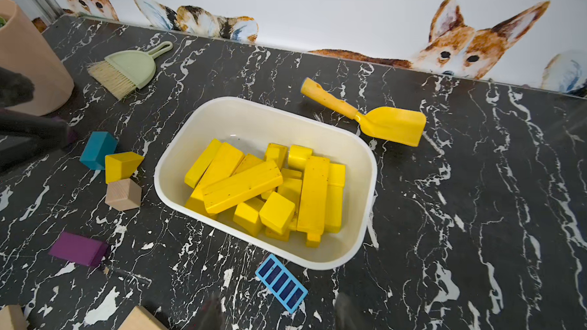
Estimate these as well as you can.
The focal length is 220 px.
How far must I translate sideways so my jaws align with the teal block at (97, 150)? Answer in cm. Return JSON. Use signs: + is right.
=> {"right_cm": -26.7}
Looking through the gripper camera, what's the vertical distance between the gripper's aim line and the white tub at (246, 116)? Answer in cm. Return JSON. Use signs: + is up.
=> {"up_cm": 2.1}
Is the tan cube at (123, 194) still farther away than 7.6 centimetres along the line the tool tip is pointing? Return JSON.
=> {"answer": true}
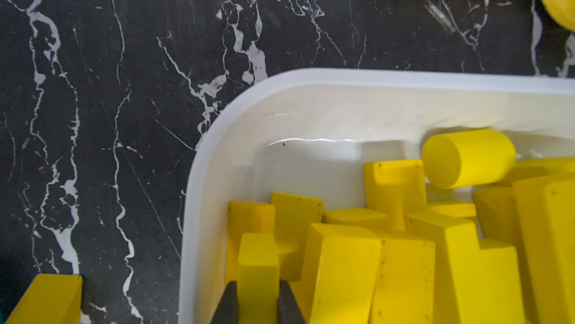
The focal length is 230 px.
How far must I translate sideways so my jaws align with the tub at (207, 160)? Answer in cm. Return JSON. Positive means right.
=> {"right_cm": -1.9}
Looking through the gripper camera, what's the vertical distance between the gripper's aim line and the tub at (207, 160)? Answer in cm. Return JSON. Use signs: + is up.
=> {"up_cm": 4.9}
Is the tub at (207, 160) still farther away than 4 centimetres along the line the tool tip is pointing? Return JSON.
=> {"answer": false}
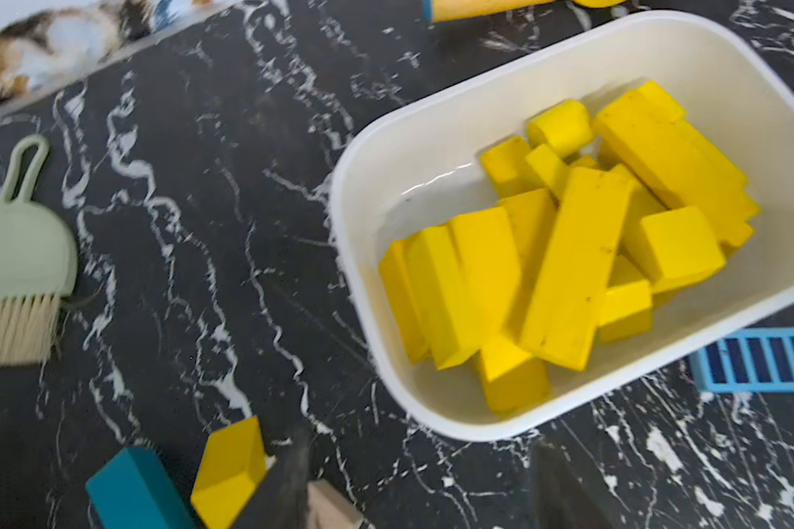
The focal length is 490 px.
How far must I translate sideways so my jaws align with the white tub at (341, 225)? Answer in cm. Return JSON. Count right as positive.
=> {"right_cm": -4.0}
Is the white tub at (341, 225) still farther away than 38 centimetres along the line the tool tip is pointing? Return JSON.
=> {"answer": false}
